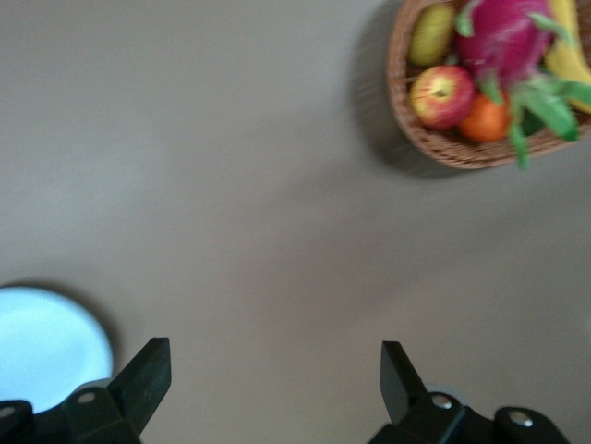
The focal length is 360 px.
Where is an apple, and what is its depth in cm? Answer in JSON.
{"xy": [444, 92], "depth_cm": 40.8}
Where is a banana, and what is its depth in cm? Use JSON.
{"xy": [565, 60], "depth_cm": 45.1}
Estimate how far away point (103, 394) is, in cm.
10.6
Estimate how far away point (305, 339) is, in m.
0.522
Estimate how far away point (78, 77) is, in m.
0.399
